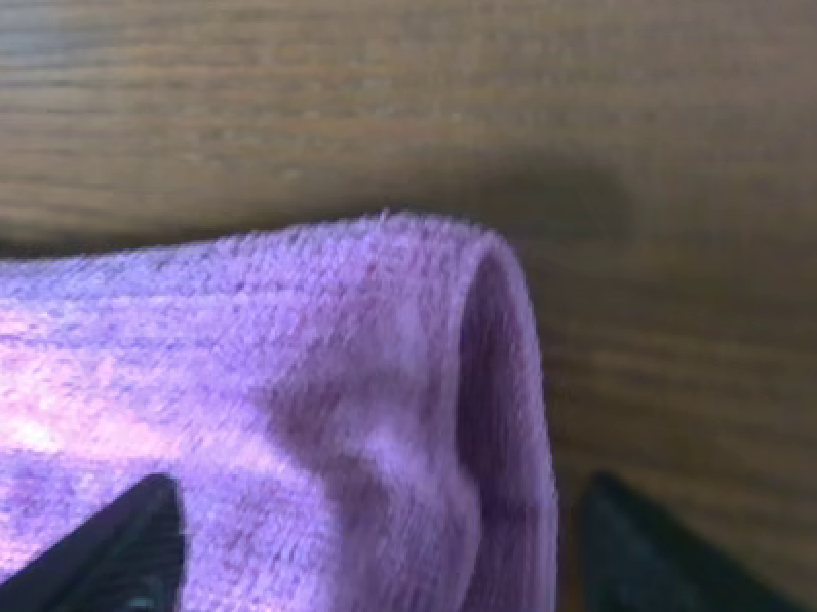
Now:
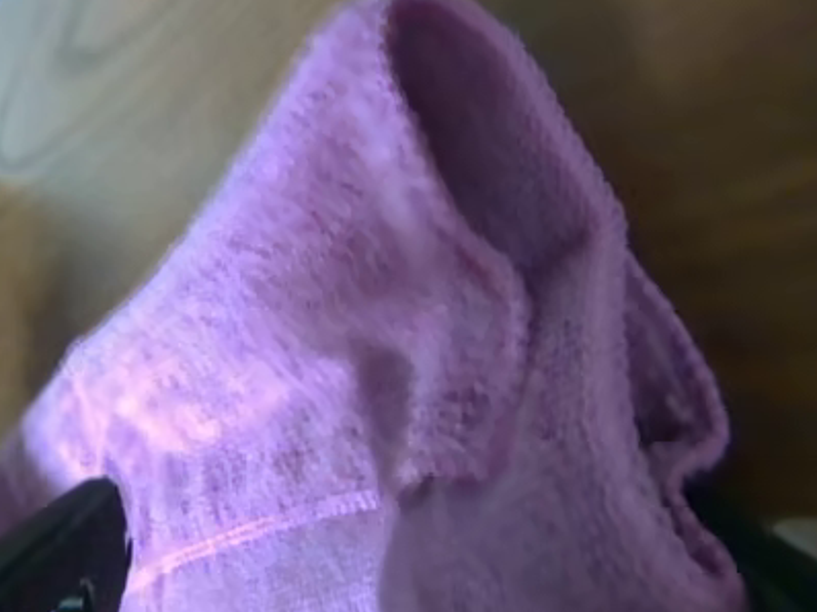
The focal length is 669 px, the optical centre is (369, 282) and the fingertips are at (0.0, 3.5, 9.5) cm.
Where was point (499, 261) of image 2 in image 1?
[468, 488]
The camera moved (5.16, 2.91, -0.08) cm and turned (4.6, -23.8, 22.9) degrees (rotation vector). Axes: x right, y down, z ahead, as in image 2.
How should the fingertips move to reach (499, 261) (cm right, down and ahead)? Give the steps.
In image 1: (468, 488)
Lens distortion: small
With the camera's turn undone = (468, 488) rotated by (-4.6, 23.8, -22.9) degrees = (901, 464)
Disparity in x = 901 − 499 = 402 px
Pixels from centre = 901 − 369 = 532 px
Depth = (focal length × move right − pixels from centre × move ahead) / disparity = (669 × 5.16 − 532 × (-0.08)) / 402 = (3452.04 − (-42.56)) / 402 = 3494.6 / 402 = 8.7 cm
Right of the camera = (x − centre x) × depth / focal length = (499 − 369) × 8.7 / 669 = 1.7 cm
Down from the camera = (y − centre y) × depth / focal length = (261 − 282) × 8.7 / 669 = -0.3 cm
Offset = (right, down, depth) − fingertips = (1.7, -0.3, 8.7) − (0.0, 3.5, 9.5) = (1.7, -3.8, -0.8) cm
Would the fingertips close on that exact spot? no
